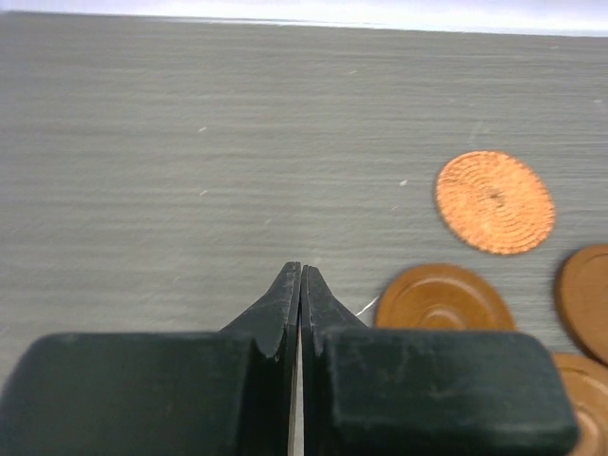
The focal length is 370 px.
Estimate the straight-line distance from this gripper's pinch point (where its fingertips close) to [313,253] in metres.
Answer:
0.168

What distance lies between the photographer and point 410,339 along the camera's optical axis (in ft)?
0.113

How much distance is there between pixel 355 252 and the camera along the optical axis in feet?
1.046

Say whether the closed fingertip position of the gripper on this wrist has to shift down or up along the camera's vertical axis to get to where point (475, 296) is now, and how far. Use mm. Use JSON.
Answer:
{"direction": "down", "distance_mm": 37}

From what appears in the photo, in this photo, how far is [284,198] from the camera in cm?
33.8

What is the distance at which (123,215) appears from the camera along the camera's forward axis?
1.074ft

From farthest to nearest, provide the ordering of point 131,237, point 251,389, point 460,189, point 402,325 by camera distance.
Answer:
point 460,189
point 131,237
point 402,325
point 251,389

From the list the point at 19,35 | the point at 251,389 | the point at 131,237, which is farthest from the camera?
the point at 19,35

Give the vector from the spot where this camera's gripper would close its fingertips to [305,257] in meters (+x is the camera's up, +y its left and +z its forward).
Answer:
(-0.007, -0.003, 0.166)

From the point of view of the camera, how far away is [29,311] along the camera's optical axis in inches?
11.45

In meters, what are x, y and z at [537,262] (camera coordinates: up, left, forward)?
(-0.029, -0.201, 0.319)

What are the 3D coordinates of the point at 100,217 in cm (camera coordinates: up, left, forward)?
(1.1, 18.0, 32.6)

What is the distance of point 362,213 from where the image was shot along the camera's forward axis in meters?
0.334

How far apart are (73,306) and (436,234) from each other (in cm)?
30.7

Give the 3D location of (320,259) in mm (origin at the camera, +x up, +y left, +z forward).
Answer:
(-26, -14, 315)

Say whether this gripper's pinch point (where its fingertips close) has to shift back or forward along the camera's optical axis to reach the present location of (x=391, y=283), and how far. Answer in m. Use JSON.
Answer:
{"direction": "forward", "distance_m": 0.148}

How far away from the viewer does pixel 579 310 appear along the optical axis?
0.957ft

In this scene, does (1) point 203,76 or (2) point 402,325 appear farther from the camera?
(1) point 203,76

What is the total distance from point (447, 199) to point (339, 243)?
0.355 feet

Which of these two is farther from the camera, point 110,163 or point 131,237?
point 110,163

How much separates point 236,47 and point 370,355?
0.446 m

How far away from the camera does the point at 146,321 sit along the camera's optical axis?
0.951 feet

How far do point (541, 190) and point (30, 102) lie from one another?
0.509 meters

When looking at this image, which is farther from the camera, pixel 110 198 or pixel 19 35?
pixel 19 35

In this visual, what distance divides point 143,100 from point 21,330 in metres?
0.238

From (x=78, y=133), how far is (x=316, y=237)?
257mm

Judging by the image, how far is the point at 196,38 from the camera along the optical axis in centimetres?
41.9
